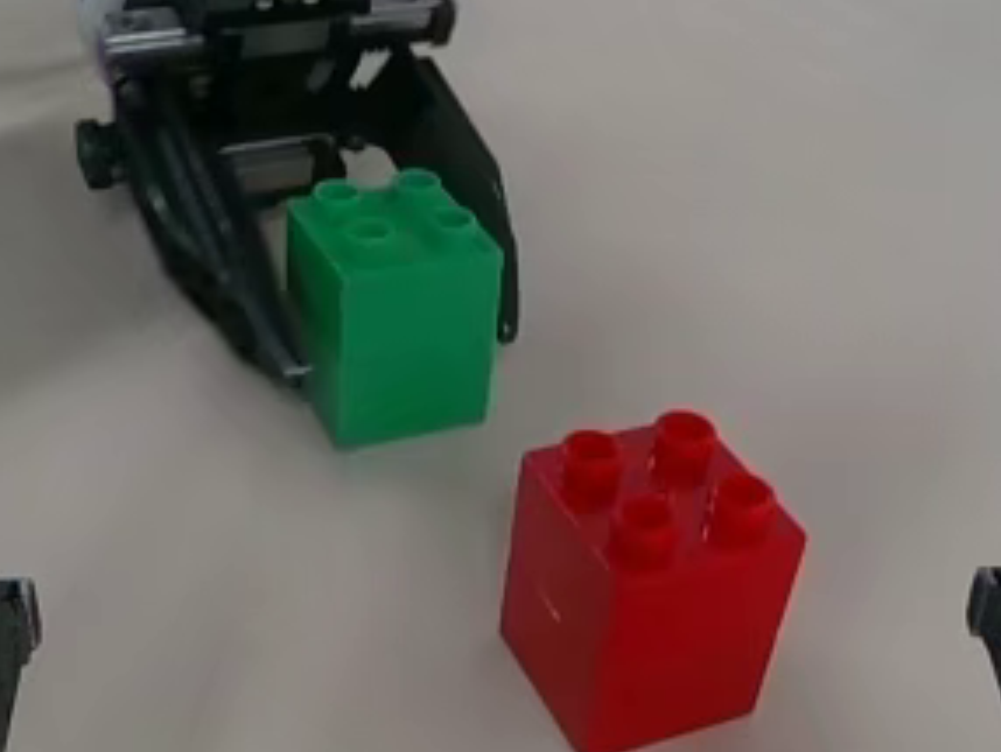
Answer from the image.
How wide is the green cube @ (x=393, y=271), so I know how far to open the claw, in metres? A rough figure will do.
0.04
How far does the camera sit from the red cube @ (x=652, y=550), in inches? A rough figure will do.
7
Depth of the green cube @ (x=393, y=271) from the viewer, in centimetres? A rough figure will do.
24
